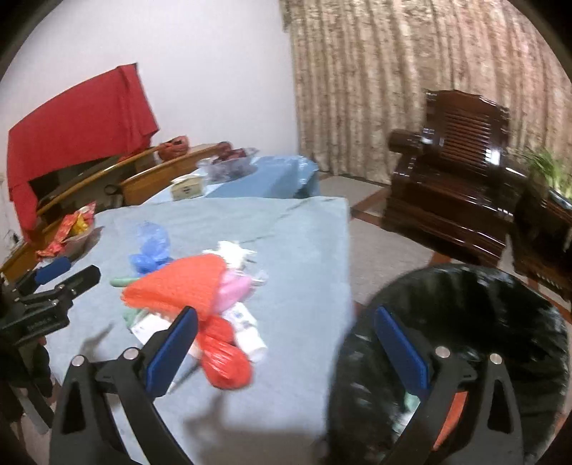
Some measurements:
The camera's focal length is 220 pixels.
Give me the direct distance from the spot seen at x=247, y=333 to the spot seen at x=225, y=358. [millimetres] Answer in a sentence.

I'd say 50 mm.

Which has the lower depth value, the spot seen at x=247, y=333 or the spot seen at x=225, y=358? Answer in a sentence.

The closer one is the spot seen at x=225, y=358.

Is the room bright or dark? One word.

Bright

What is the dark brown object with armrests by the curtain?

It is a carved wooden armchair.

I need the actual distance from the point at x=315, y=382 to the black-lined trash bin seen at x=465, y=297, not the on-screen one. [millimetres] Tell me briefly.

About 264 mm apart.

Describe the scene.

A robot with black and blue grippers is working in a room with a pale grey-blue table holding a pile of colourful crumpled items. A large black bin stands to the right of the table. Behind them are dark wooden furniture, patterned curtains and a white wall.

